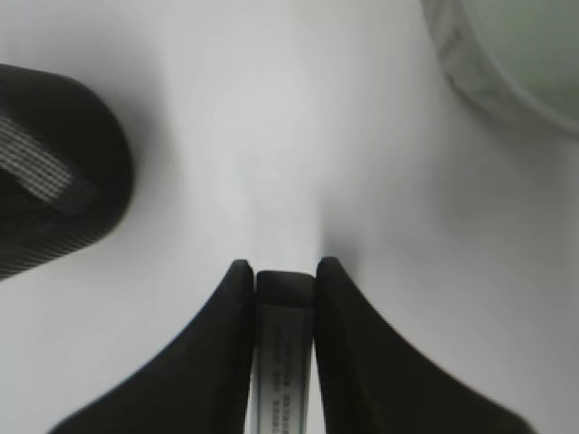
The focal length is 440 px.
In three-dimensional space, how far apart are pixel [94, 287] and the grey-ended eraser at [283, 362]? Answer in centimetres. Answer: approximately 13.1 centimetres
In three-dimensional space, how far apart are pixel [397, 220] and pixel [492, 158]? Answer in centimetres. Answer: approximately 4.2 centimetres
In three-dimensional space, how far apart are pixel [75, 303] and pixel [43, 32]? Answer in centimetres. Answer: approximately 12.1 centimetres
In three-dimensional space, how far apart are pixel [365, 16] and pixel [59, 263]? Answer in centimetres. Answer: approximately 17.2 centimetres
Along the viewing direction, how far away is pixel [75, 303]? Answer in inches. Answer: approximately 8.3 inches
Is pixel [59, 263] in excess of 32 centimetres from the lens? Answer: no
